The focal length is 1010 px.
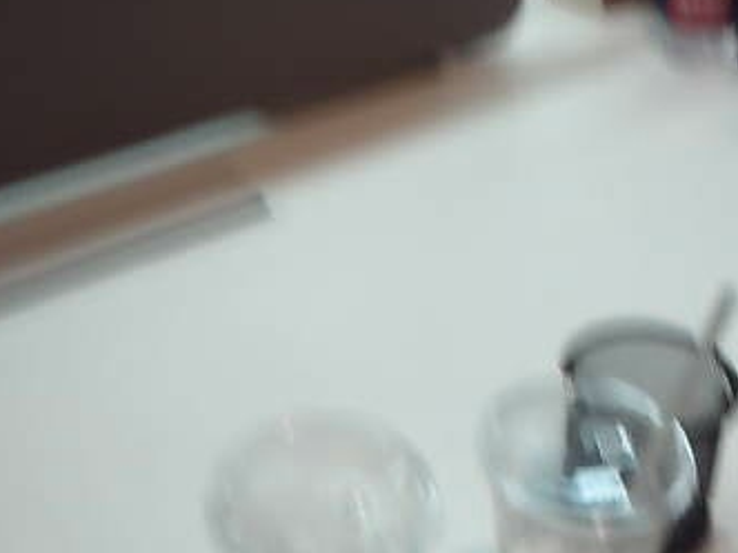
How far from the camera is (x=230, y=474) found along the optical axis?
42.2 centimetres

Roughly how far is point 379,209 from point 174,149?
0.786 feet

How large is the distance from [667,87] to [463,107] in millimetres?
223

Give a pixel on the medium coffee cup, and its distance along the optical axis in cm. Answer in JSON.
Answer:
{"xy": [581, 525], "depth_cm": 43.7}

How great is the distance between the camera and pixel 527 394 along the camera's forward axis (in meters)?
0.50

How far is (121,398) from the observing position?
2.279ft

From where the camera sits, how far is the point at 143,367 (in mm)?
723

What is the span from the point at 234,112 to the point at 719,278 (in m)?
0.48

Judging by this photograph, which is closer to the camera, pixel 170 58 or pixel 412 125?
pixel 170 58

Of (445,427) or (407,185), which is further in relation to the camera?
(407,185)

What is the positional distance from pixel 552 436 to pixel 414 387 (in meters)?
0.23

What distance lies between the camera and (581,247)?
847mm

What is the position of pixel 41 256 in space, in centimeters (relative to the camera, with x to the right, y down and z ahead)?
(-28.0, -1.7, 84.7)

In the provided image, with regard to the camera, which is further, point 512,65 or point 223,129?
point 512,65

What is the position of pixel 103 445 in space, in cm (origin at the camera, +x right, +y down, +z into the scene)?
(-17.5, 11.1, 65.6)

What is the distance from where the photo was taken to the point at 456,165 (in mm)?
969

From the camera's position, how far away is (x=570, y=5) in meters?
1.33

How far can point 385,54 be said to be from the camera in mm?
1076
